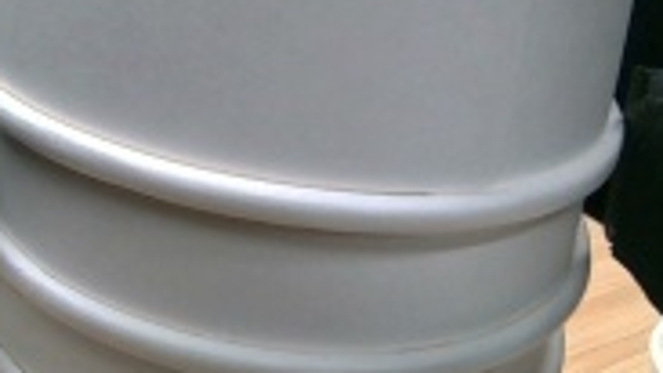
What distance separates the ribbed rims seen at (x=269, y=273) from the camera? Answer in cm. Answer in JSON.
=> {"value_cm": 6.6}
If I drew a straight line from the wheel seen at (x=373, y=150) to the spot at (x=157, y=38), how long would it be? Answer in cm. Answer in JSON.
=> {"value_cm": null}
